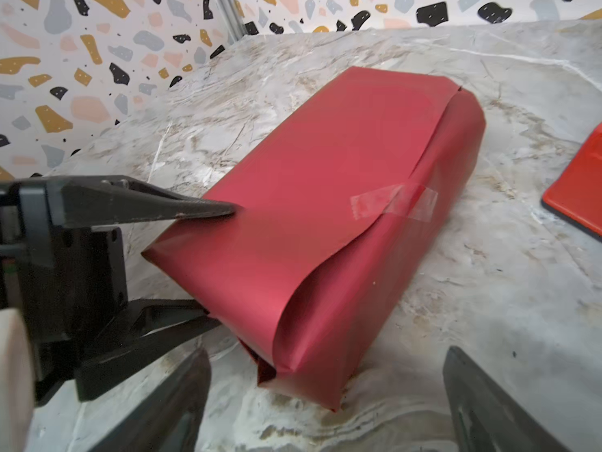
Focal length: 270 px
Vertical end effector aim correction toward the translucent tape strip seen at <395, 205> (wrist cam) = Up.
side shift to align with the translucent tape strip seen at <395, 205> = 3.7 centimeters to the right.
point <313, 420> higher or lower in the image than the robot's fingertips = Lower.
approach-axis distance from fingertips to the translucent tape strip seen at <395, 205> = 6.9 centimeters.
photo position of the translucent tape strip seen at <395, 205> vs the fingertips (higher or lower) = Higher.
